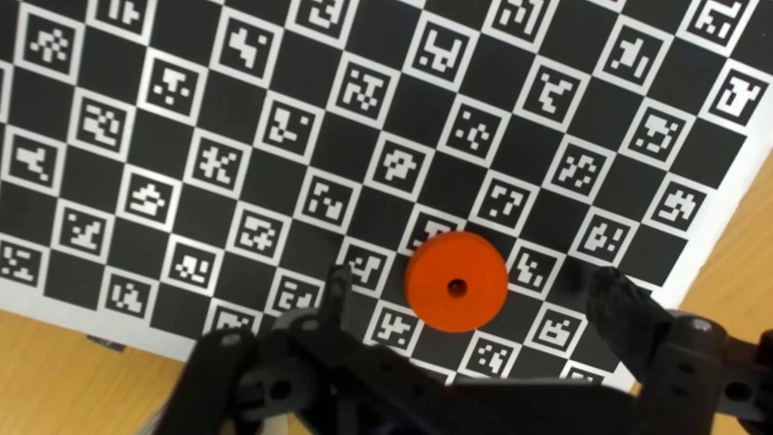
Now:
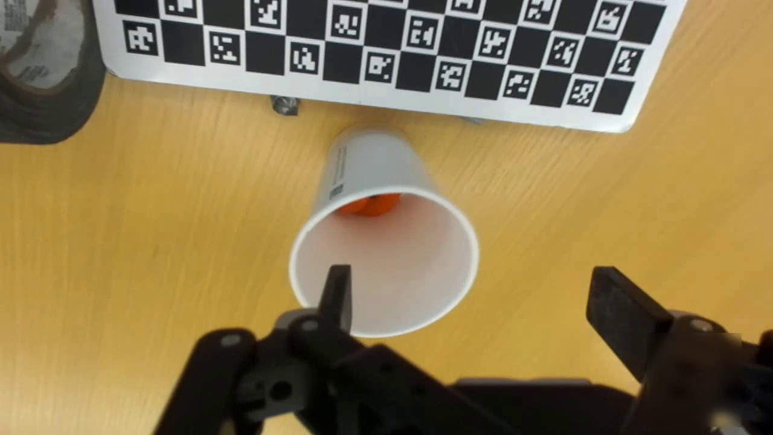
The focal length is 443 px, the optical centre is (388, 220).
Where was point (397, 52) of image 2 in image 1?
[259, 313]
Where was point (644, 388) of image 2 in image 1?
on the gripper
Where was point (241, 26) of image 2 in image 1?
[46, 243]
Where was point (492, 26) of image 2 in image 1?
[394, 308]
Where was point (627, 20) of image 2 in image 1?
[584, 338]
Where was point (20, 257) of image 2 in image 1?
out of view
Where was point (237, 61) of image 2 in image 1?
[32, 282]
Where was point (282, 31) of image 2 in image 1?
[102, 259]
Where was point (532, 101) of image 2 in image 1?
hidden
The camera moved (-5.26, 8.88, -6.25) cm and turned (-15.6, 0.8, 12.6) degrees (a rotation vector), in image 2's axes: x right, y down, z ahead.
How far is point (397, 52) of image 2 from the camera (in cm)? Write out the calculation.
Same point in image 1: (259, 313)
Lens distortion: small
Without the rotation = (259, 313) rotated by (15.6, -0.8, -12.6) degrees = (266, 218)
Parallax in y = 218 - 52 = 166 px
Pixels from centre = 218 - 220 = -2 px
Depth = (focal length * move down - pixels from centre * move ahead) / parallax = (443 * 8.88 - (-2) * (-6.25)) / 166 = (3933.84 - 12.5) / 166 = 3921.34 / 166 = 23.6 cm
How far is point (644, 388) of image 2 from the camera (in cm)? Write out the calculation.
Same point in image 1: it moves with the camera, so can't triangulate
Estimated depth ≈ 8.6 cm
